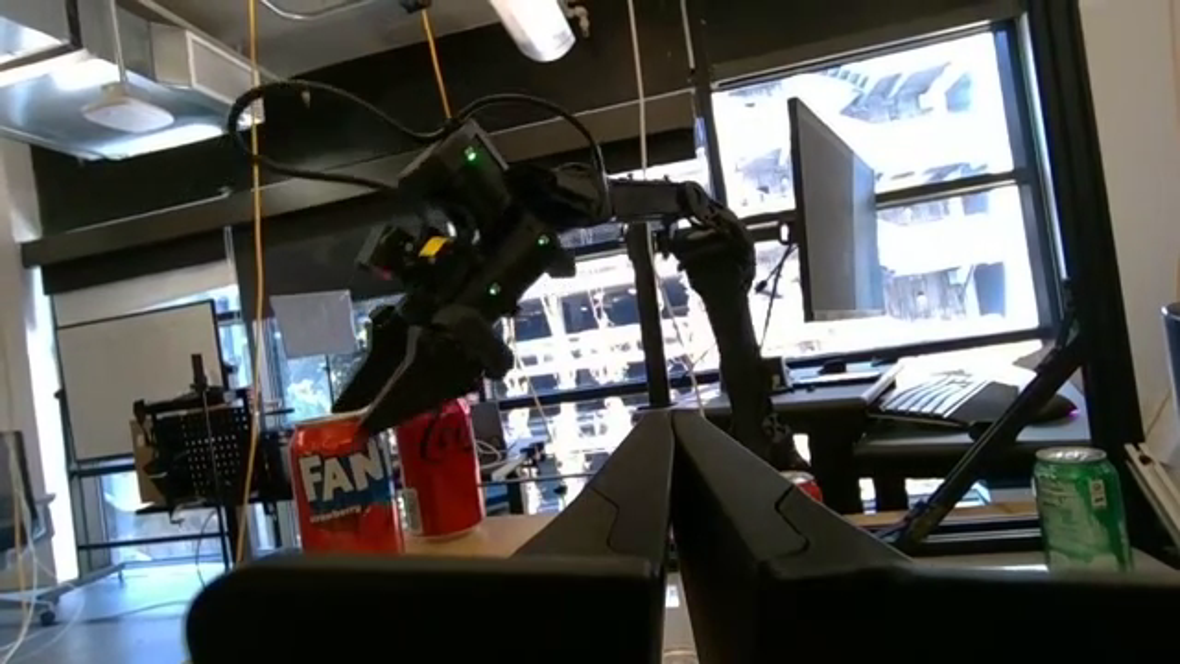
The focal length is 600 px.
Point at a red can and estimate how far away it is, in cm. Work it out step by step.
Pixel: (342, 478)
Opposite edges: (296, 494), (391, 480)
Apparent size = sqrt((391 - 296)**2 + (494 - 480)**2) = 96 px
Physical size ~ 6.0 cm
Distance from the camera = focal length * physical size / apparent size = 600 * 6.0 / 96 = 37.5 cm
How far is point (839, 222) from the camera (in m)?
1.162
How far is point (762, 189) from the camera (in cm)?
327.6
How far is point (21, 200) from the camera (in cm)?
341.8
